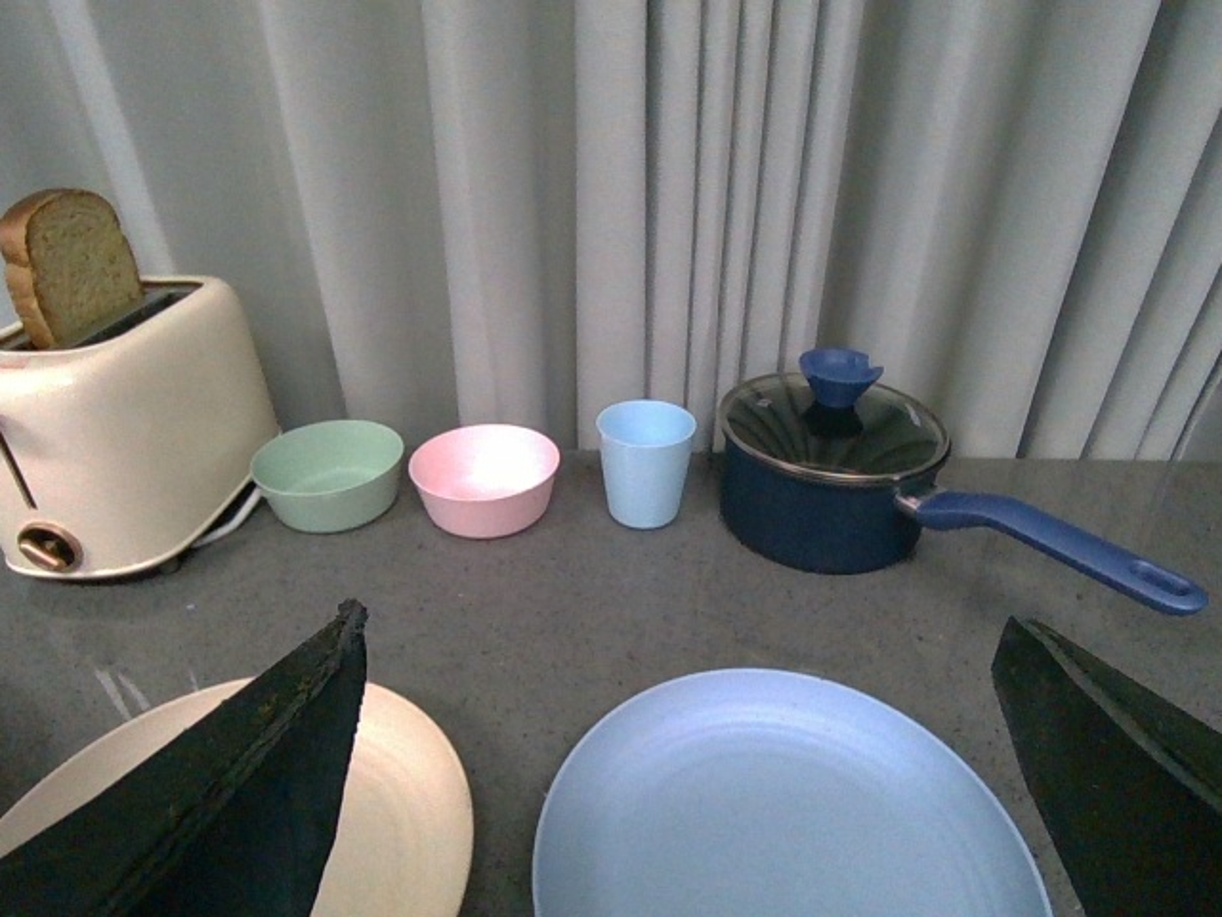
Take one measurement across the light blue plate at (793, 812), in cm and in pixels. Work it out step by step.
Physical span ≈ 21.5 cm
Opposite edges: (548, 792), (990, 792)
Span in the image = 990 - 548 = 442 px
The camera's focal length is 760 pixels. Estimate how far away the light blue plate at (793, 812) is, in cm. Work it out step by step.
Distance = focal length · physical span / span in the image = 760 · 21.5 / 442 = 37.0 cm
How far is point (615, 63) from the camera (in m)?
0.53
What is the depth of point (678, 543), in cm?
59.2
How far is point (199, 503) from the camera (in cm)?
56.7
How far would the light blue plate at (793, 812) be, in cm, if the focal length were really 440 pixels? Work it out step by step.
Distance = focal length · physical span / span in the image = 440 · 21.5 / 442 = 21.4 cm
